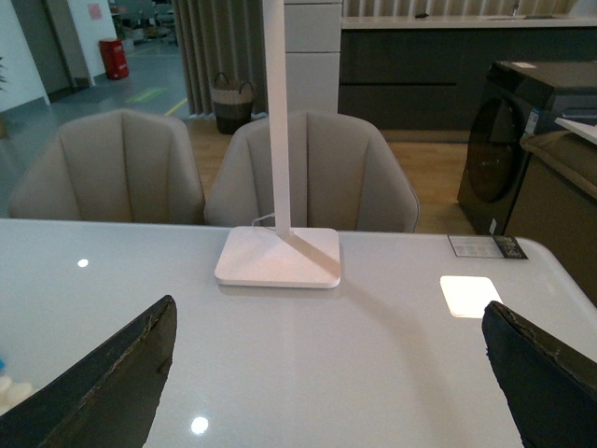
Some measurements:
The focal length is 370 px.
Can you tell me which is farther away, point <379, 353> or point <169, 170>?
=> point <169, 170>
What depth would a depth sensor at the camera report for point <200, 356> in cm? Leave out the unit.
=> 52.4
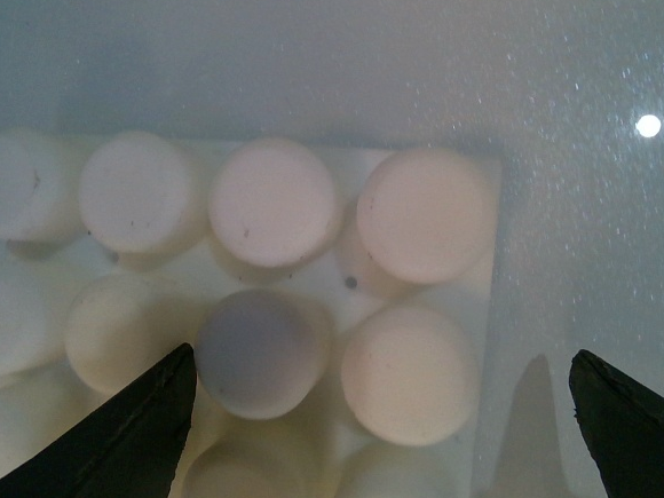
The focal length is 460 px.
Can you tell me which is farther away, point <531, 477> or point <167, 66>?
=> point <167, 66>
What depth would a depth sensor at the camera report for point <150, 417> in cm? Leave out the unit.
=> 7.9
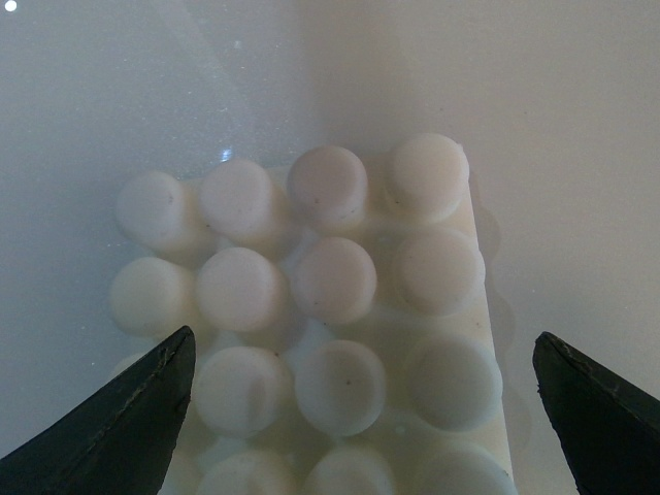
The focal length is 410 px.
Can you tell me which is farther away, point <427, 311> or point <564, 245>?
=> point <564, 245>
What depth would a depth sensor at the camera report for point <172, 404> in cm? Leave out the unit.
=> 8.7
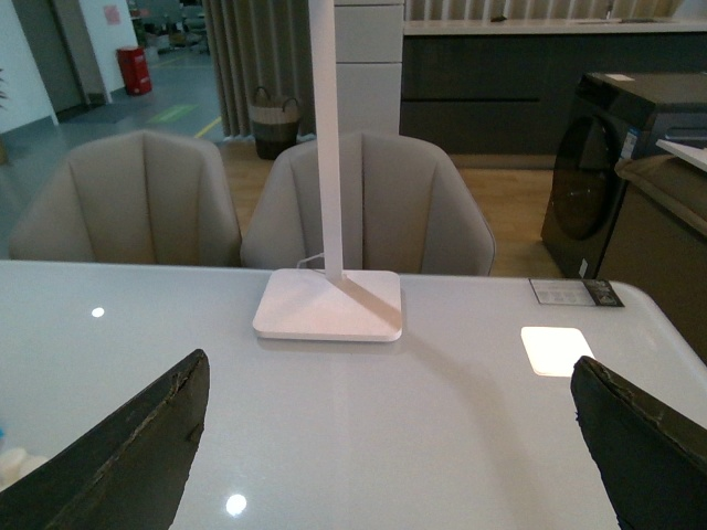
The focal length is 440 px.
Can you tell me which is farther away, point <176, 385> or point <77, 163>?
=> point <77, 163>
What depth would a depth sensor at the camera report for point <366, 144> in cm? Leave out the unit.
=> 92.6
